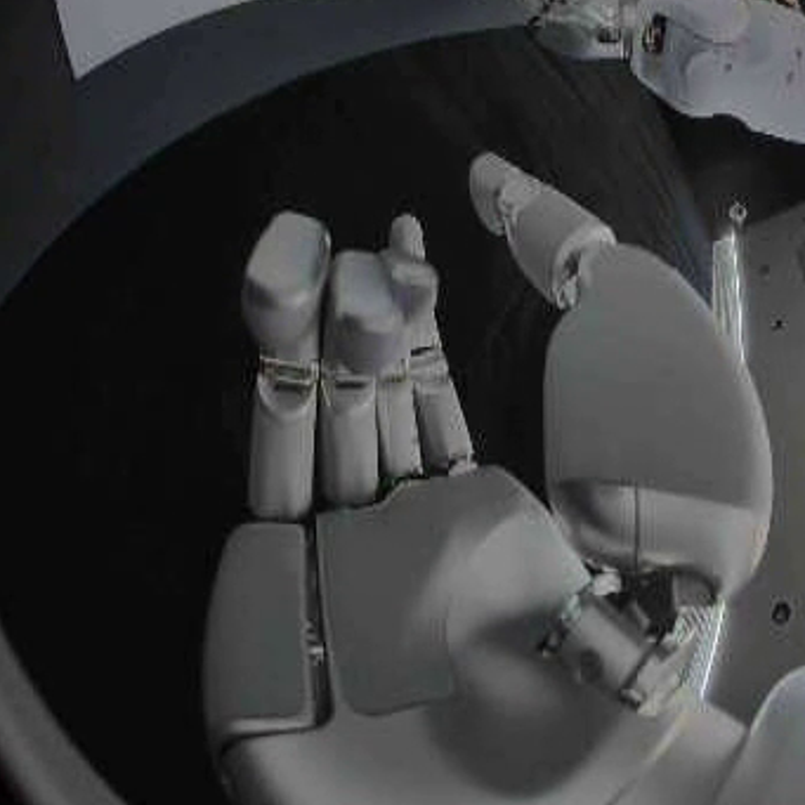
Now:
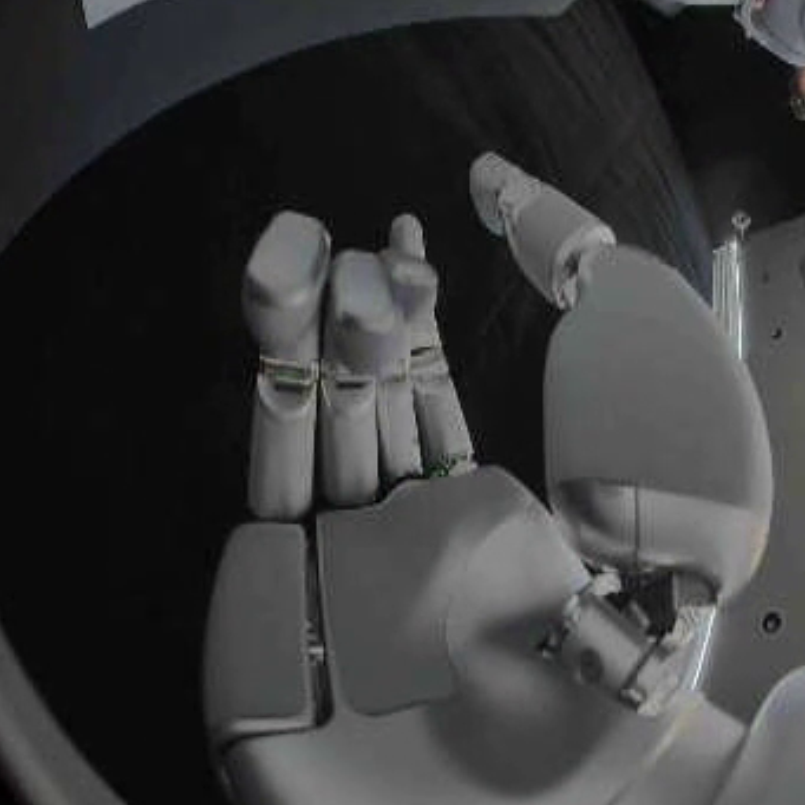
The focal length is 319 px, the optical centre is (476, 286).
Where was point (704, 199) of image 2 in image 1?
[702, 195]
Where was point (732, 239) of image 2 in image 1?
[730, 232]
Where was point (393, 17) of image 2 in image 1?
[391, 38]
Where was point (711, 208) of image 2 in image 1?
[709, 203]
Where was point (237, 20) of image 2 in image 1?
[235, 54]
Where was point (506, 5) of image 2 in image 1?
[503, 17]
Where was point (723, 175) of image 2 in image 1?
[720, 170]
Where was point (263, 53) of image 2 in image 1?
[262, 83]
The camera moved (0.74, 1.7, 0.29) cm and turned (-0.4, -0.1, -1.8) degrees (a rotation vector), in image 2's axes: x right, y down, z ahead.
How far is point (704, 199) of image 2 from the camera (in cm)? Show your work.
Same point in image 1: (702, 195)
Lens distortion: too large to triangulate
Depth by eye ≈ 257.7 cm
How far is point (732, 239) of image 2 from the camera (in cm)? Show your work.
Same point in image 1: (730, 232)
Lens distortion: too large to triangulate
Depth by eye ≈ 257.8 cm
